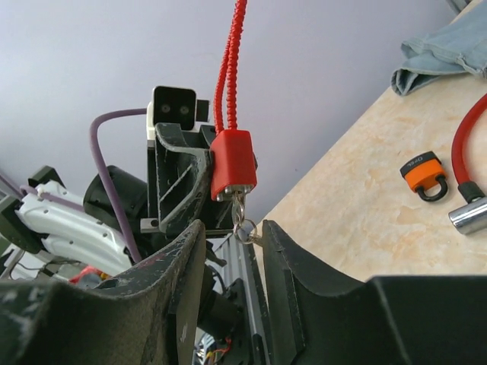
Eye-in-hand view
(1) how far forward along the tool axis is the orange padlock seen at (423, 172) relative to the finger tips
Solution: 16.5 centimeters
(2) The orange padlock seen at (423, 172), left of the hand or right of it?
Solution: Right
